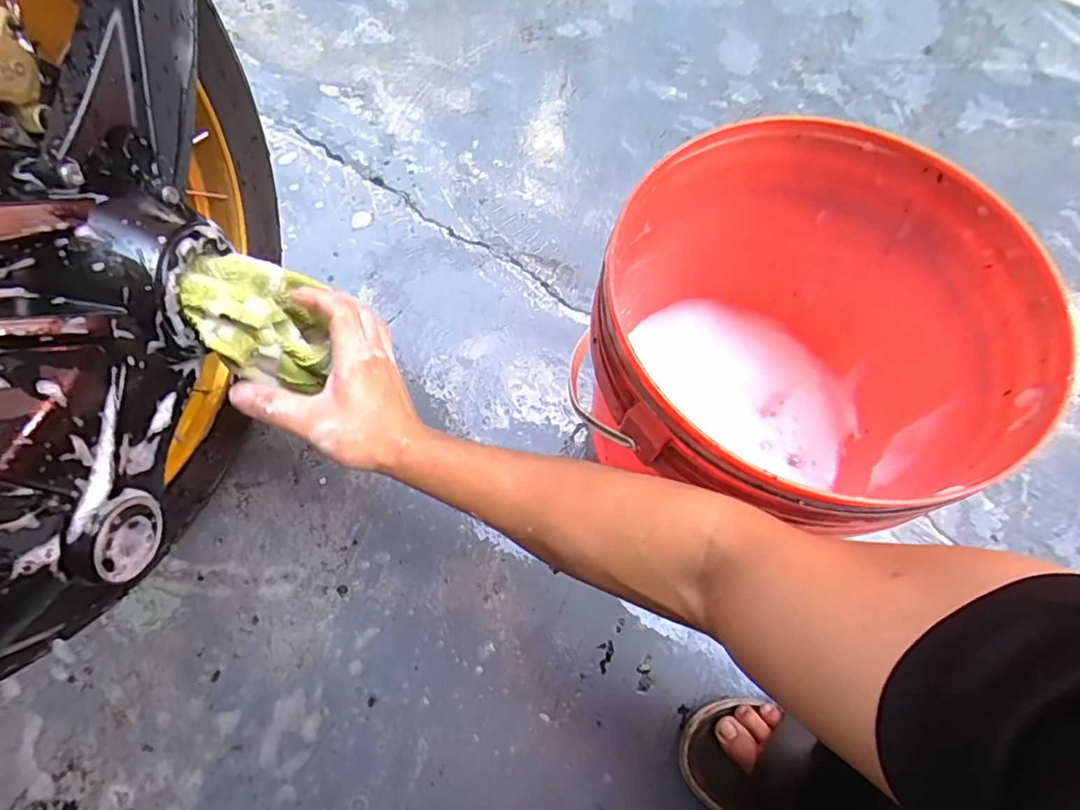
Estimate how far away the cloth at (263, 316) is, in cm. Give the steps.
Edges: (175, 288), (326, 288)
True size ≈ 11.1 cm
Size in the image = 326 - 175 = 151 px
Focal length ≈ 550 px
Depth = focal length * true size / size in the image = 550 * 11.1 / 151 = 40.4 cm
